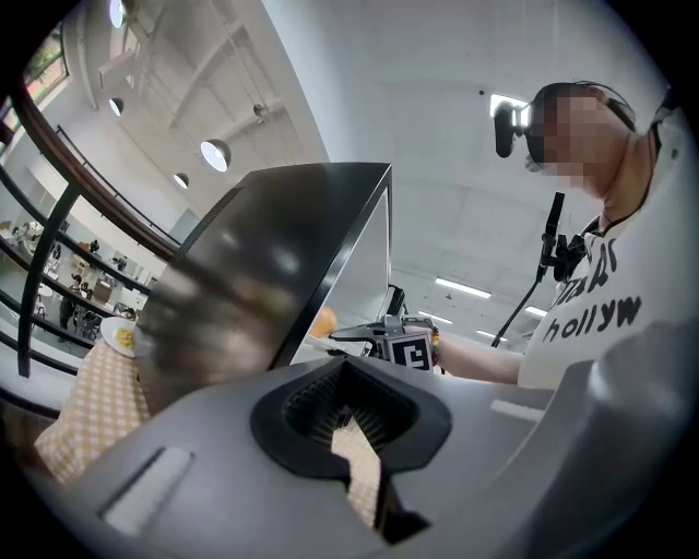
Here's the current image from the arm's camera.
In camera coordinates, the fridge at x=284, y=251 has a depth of 0.15 m.
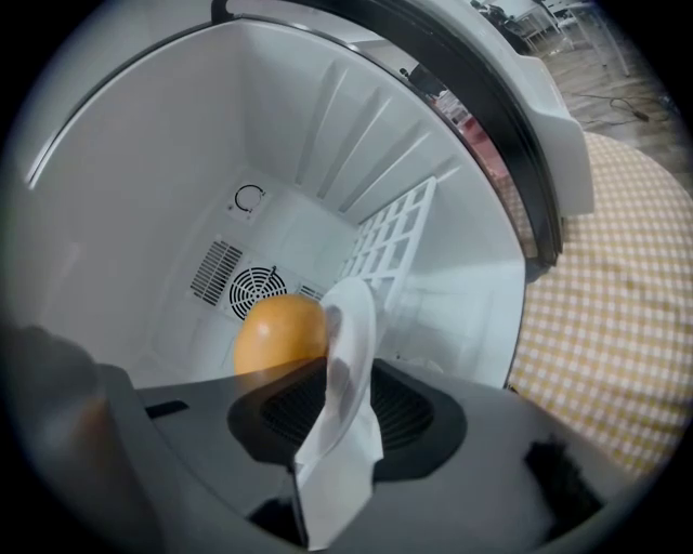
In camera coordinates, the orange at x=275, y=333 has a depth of 0.10 m.
